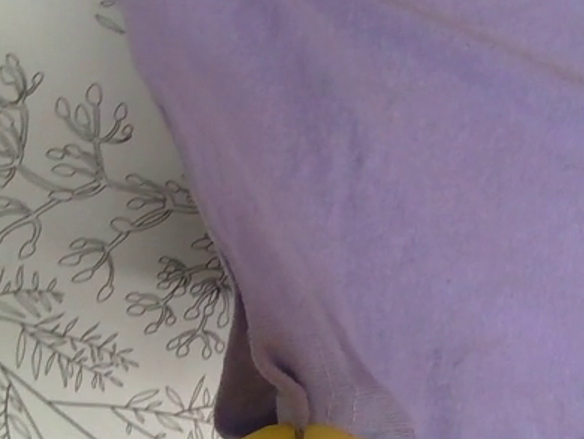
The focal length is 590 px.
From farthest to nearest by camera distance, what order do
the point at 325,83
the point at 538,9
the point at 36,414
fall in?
the point at 538,9 > the point at 325,83 > the point at 36,414

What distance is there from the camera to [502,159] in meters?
0.188

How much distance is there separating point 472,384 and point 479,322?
0.061 ft

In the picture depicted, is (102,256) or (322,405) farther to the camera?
(102,256)

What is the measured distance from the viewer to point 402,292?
0.575ft

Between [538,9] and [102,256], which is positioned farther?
[538,9]

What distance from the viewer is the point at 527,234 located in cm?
18.6

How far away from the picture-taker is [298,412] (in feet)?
0.339

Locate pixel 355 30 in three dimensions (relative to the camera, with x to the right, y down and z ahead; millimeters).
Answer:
(20, -58, 183)

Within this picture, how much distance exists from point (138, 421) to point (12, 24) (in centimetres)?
11.6

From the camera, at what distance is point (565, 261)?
187 millimetres

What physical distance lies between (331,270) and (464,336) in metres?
0.046

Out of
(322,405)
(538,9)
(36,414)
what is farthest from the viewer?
(538,9)

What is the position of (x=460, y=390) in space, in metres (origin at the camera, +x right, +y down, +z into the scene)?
(0.051, 0.051, 0.174)

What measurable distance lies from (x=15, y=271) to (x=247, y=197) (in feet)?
0.219

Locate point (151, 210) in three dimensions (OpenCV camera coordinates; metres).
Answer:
(-0.040, -0.002, 0.167)

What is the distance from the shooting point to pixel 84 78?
166mm

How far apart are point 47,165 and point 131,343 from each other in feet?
0.179

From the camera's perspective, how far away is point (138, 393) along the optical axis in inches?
6.33

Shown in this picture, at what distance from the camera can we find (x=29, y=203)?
15.9 cm

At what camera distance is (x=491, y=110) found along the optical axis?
0.190 metres

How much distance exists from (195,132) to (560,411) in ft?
0.468

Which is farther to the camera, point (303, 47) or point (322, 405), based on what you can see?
point (303, 47)
